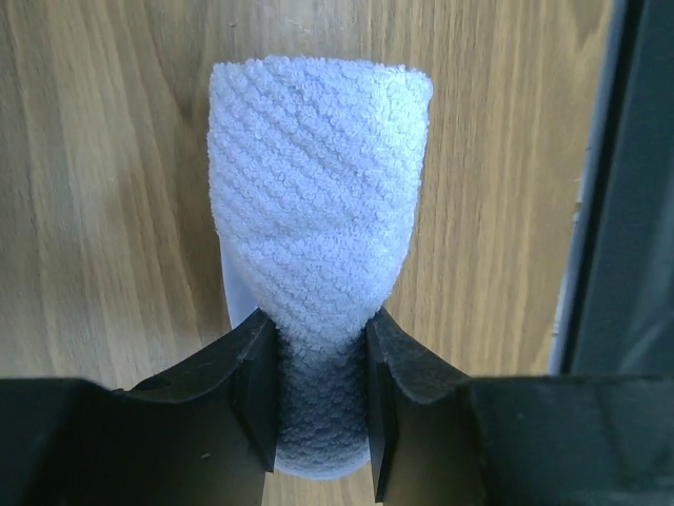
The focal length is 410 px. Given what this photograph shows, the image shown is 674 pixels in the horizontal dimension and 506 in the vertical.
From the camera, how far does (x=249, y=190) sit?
0.103m

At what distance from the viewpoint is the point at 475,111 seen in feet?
0.566

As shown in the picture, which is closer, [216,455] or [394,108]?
[216,455]

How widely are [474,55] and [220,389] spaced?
160 mm

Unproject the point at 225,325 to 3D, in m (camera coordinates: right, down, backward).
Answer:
(-0.044, 0.026, -0.159)

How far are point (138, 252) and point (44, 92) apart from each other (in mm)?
54

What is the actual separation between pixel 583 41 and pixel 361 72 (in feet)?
0.482

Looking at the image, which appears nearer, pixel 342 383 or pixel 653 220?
pixel 342 383

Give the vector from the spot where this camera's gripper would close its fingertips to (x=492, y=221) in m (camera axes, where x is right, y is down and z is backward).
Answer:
(0.077, -0.033, -0.042)

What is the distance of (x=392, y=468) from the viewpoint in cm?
6.8

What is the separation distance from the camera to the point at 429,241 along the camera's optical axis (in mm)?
182

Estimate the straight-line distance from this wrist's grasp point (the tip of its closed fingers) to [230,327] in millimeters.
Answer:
40

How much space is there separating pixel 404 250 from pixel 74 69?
0.367 feet

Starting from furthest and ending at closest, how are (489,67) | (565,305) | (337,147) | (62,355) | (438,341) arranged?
(565,305) > (438,341) > (489,67) > (62,355) > (337,147)

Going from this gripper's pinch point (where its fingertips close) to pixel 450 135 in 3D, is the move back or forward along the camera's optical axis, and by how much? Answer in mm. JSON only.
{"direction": "forward", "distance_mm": 22}

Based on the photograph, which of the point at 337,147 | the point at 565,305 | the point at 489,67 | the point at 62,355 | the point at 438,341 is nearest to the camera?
the point at 337,147

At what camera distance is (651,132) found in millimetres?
212

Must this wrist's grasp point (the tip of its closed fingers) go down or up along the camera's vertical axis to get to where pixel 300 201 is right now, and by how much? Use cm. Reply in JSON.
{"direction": "up", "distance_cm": 3.0}

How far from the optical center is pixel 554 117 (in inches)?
7.42

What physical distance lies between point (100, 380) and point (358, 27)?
0.157 m

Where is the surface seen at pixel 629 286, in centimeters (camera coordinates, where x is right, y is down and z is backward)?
(17.0, 1.6, -24.0)

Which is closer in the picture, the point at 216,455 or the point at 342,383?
the point at 216,455

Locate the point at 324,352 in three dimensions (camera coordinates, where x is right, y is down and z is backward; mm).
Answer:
(-4, 26, -116)

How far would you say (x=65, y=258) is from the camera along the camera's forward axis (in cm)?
13.4

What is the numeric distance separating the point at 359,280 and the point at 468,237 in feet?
0.316

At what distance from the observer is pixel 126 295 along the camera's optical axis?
14.4cm

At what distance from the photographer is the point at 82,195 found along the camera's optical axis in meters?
0.131
